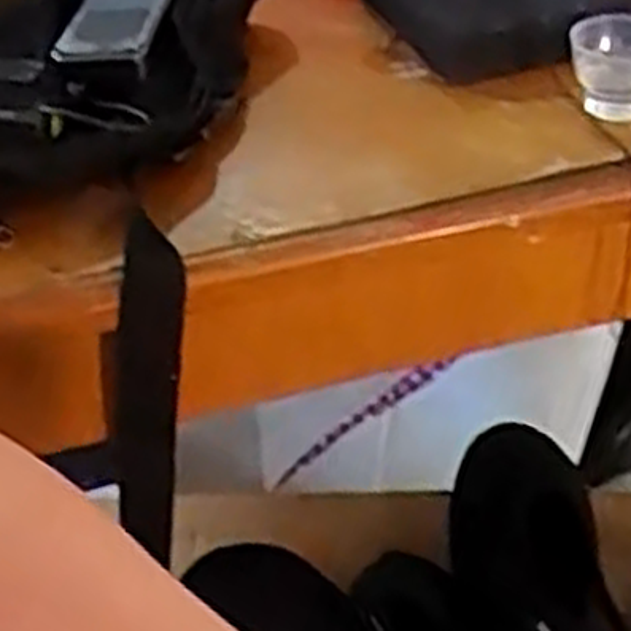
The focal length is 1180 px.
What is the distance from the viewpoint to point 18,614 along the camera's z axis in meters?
0.400

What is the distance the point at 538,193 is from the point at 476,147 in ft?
0.159

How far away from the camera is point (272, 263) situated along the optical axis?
57.5cm

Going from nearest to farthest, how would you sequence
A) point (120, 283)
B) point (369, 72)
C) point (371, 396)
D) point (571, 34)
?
point (120, 283)
point (571, 34)
point (369, 72)
point (371, 396)

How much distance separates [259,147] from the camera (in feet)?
2.255

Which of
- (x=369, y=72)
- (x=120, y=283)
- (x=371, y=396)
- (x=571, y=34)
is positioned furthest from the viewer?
(x=371, y=396)

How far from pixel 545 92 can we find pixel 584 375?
17.89 inches

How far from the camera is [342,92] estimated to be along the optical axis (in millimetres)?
719

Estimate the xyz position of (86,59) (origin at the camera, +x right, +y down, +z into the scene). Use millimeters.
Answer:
(-127, -142, 649)

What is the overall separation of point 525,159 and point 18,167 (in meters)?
0.254

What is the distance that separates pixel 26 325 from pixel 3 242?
1.79 inches

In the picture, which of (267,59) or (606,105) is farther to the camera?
(267,59)

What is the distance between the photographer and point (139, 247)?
569 millimetres

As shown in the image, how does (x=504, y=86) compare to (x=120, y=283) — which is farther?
(x=504, y=86)

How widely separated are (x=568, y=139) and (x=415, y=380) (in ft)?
1.735

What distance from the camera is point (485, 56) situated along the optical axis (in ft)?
2.271

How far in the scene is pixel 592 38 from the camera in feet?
2.021

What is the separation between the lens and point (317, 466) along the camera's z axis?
44.60 inches

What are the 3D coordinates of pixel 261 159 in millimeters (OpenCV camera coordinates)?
(-30, -88, 663)

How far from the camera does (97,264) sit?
0.564 meters

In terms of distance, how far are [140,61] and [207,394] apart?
18.4 cm

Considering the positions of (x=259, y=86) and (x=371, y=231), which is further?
(x=259, y=86)

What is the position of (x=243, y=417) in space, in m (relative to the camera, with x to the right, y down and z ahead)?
(-0.070, 0.099, 1.182)
